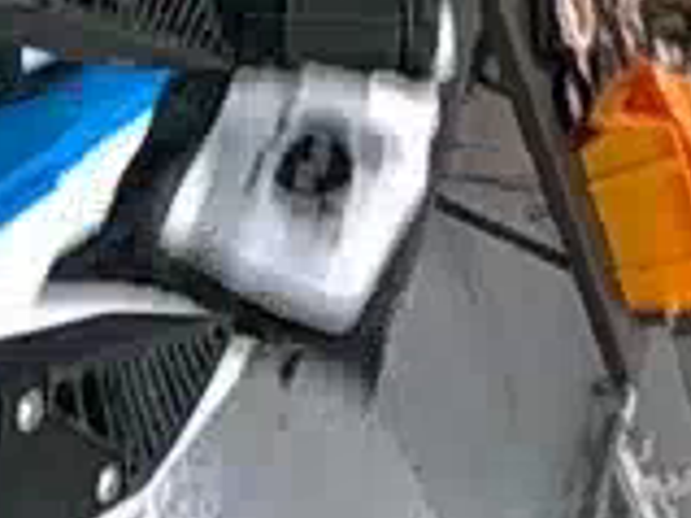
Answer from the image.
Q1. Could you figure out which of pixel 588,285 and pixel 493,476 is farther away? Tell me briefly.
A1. I'd go with pixel 493,476.

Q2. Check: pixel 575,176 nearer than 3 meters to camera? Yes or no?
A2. Yes

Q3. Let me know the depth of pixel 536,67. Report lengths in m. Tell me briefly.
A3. Somewhere near 1.25 meters.

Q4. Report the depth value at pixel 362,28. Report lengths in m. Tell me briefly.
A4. That's 0.29 meters.

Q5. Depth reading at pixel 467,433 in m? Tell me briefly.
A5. About 2.57 meters from the camera.

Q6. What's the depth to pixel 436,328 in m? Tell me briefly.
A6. About 2.51 meters from the camera.

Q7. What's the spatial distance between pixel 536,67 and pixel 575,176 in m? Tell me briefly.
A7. approx 0.17 meters

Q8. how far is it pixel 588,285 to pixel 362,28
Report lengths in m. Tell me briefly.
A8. ~1.13 meters

